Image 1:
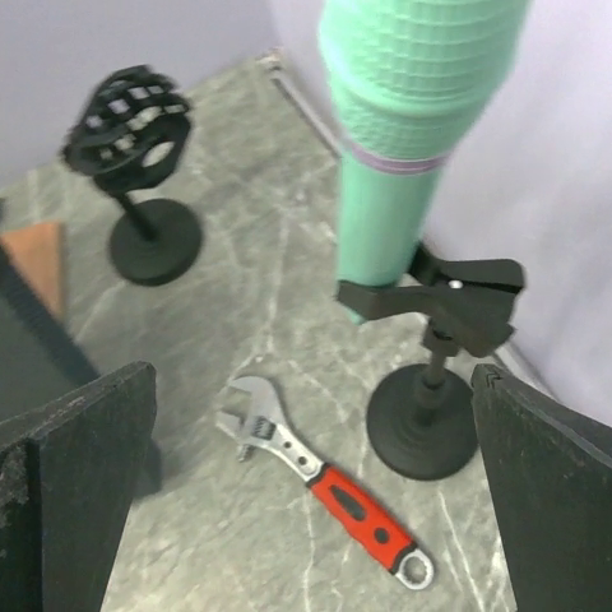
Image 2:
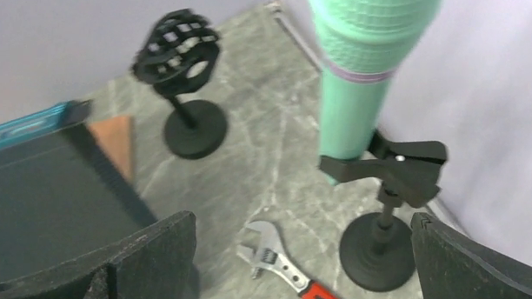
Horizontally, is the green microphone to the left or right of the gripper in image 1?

right

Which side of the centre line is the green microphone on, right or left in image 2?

right

